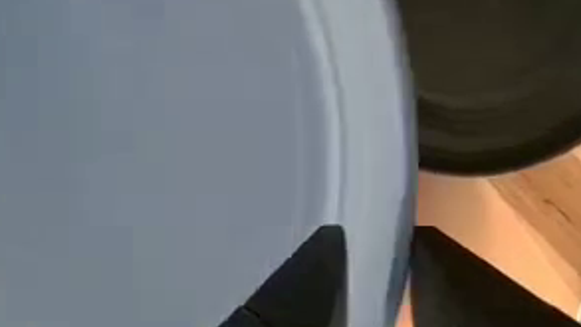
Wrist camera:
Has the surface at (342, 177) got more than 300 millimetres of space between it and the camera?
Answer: No
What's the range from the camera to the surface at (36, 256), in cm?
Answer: Close to 16.2 centimetres.
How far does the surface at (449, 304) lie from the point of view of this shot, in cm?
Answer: Its depth is about 8.2 centimetres.
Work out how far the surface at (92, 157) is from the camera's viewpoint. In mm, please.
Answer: Close to 155 millimetres.
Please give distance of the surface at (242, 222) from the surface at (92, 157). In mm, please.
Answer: 41 millimetres
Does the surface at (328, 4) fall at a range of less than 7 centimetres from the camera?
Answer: No
